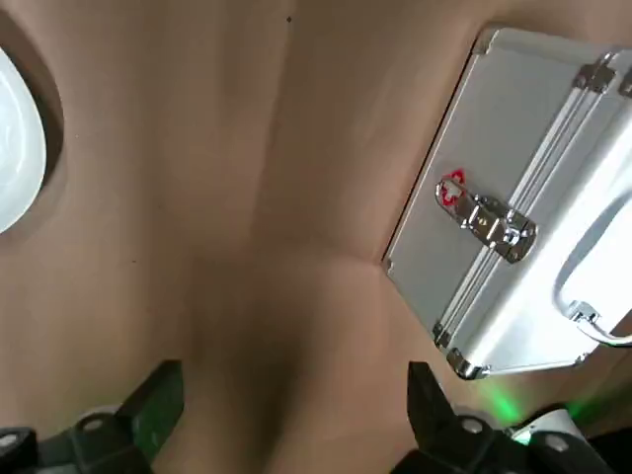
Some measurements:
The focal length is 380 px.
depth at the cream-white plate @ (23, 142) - 0.243 metres
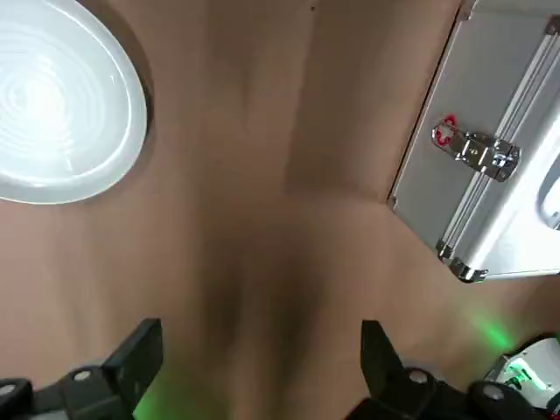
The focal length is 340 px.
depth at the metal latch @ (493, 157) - 0.297 metres
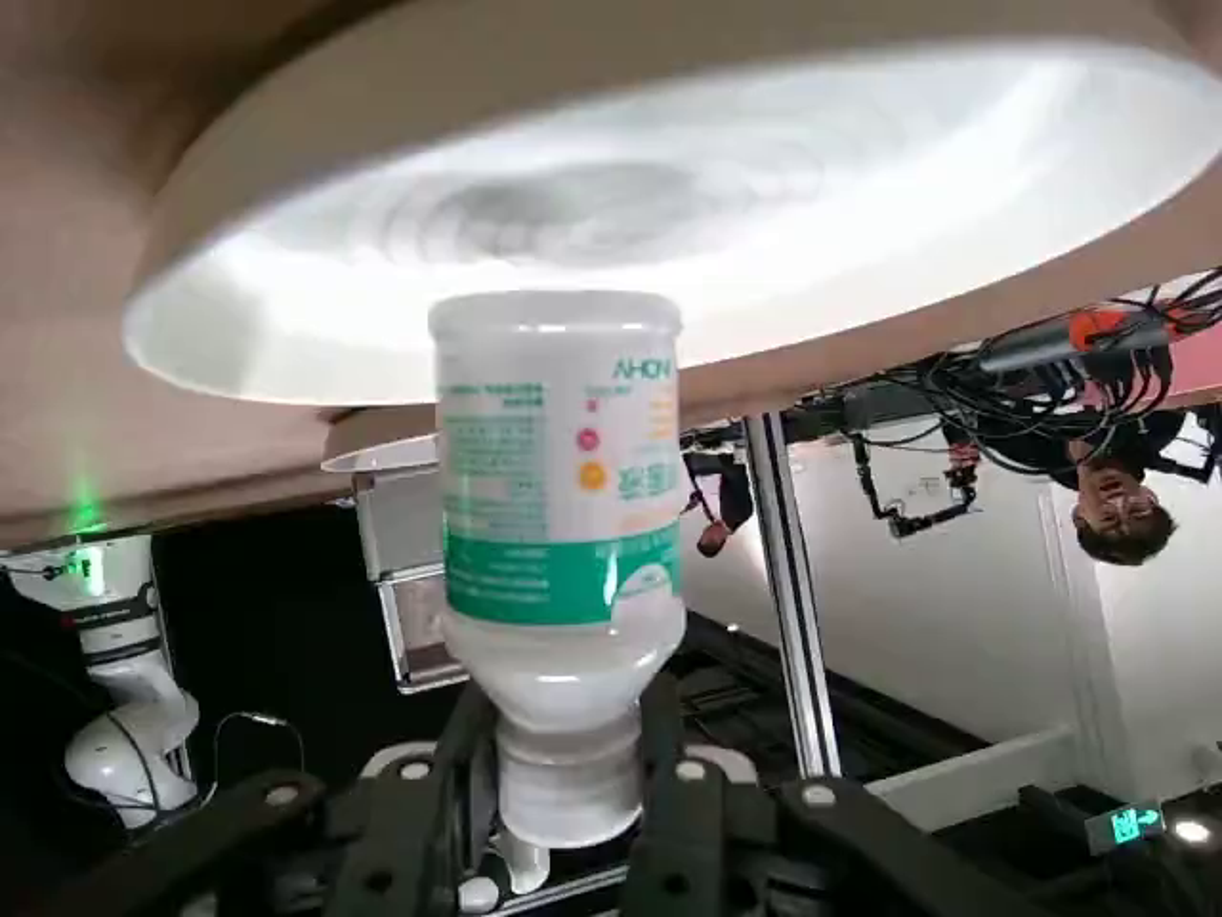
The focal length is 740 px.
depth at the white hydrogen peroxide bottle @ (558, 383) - 0.118 metres
